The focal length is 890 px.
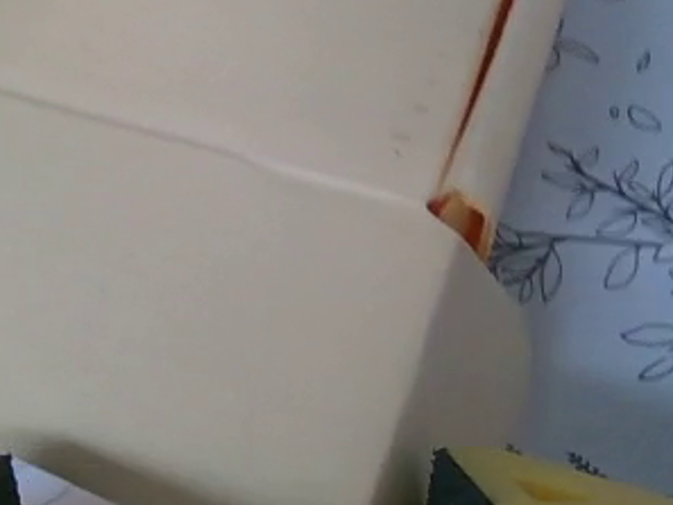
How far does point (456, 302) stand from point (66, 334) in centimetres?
4.3

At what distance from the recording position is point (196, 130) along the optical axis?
10.2 centimetres

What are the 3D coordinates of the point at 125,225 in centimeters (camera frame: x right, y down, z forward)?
(-2.4, -0.3, 10.0)

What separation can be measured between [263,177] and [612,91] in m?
0.068

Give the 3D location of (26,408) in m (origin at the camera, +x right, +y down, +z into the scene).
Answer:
(-0.034, 0.017, 0.097)

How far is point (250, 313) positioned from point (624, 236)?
0.064 meters

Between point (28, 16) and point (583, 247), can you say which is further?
point (583, 247)

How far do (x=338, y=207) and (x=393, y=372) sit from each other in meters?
0.018

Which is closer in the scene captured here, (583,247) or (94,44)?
(94,44)

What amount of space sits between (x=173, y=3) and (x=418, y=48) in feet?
0.103

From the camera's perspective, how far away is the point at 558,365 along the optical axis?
0.429 ft

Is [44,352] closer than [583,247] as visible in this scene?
Yes

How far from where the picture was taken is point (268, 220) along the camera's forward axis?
0.321 feet

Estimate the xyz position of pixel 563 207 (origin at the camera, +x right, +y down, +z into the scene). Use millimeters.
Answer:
(33, -7, 137)

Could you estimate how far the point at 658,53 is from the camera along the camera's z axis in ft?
0.465

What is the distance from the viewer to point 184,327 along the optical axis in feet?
0.316

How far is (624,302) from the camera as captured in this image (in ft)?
0.433

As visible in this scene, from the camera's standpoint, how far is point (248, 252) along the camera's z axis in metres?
0.097

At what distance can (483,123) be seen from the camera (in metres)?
0.098

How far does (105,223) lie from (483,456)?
0.048m

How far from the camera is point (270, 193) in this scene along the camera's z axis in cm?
9.9
